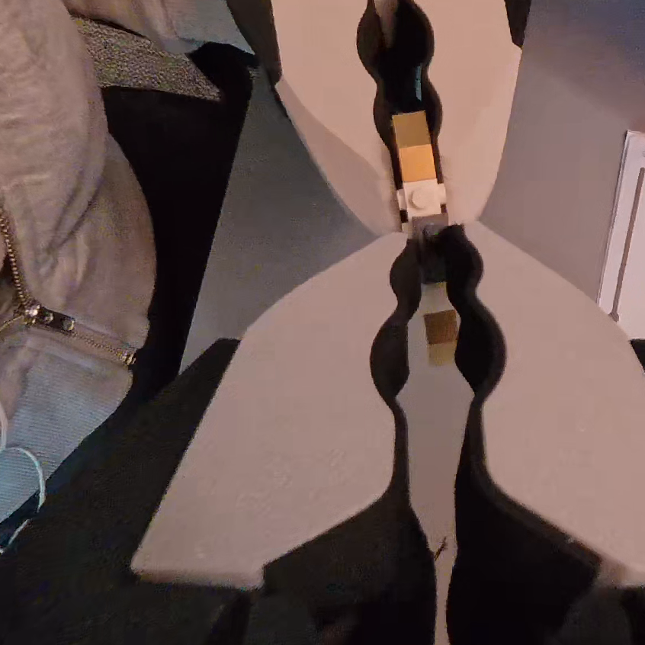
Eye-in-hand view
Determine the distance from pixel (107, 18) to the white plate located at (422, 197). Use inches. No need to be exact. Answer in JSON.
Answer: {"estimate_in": 9}
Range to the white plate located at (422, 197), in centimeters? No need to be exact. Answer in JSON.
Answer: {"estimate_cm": 14}
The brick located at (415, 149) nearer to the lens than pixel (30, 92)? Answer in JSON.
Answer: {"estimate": true}
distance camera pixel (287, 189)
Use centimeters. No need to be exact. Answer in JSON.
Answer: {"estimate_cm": 29}
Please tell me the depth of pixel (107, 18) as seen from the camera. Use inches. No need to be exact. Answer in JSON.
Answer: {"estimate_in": 12}
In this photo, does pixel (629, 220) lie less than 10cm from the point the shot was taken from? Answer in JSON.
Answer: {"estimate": false}
